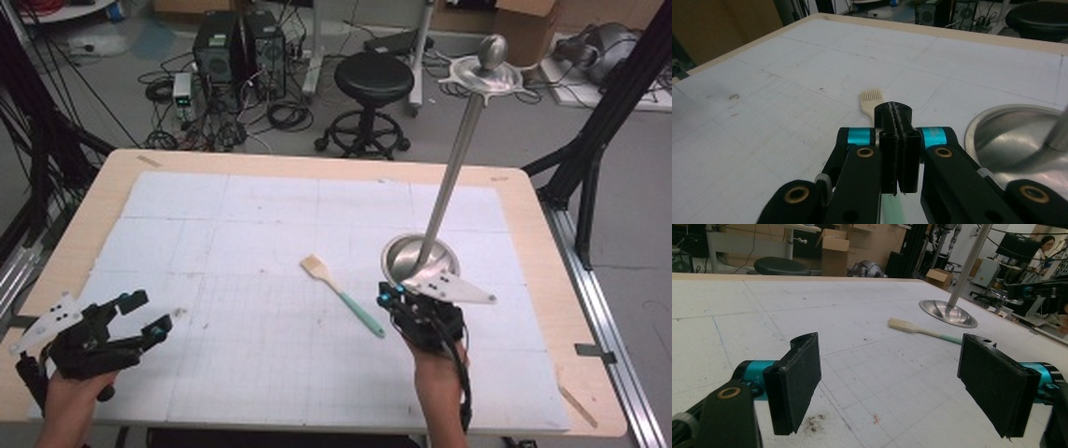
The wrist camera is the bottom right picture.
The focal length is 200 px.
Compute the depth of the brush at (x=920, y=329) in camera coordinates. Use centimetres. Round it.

It's about 38 cm away.

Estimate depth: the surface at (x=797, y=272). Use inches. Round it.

It's 46 in away.

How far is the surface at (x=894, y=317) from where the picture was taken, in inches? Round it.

About 16 in.

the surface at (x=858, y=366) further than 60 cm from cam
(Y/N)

N

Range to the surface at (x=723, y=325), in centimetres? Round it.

Roughly 25 cm from the viewpoint.

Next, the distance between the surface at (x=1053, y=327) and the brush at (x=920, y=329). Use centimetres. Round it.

Approximately 376 cm.

